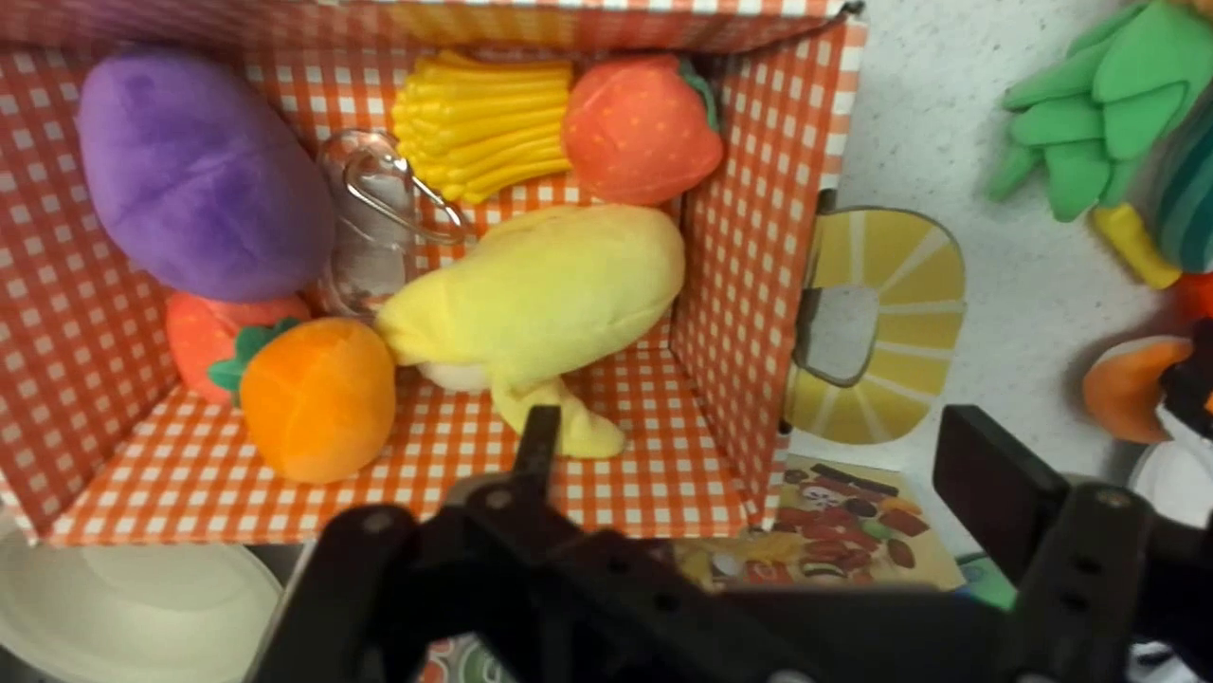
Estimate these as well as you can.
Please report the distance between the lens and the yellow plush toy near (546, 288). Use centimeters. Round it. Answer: 24 centimeters.
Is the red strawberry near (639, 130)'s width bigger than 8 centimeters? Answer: No.
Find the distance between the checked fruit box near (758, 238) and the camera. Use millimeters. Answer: 227 millimeters.
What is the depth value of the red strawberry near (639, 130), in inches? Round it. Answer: 9 inches.
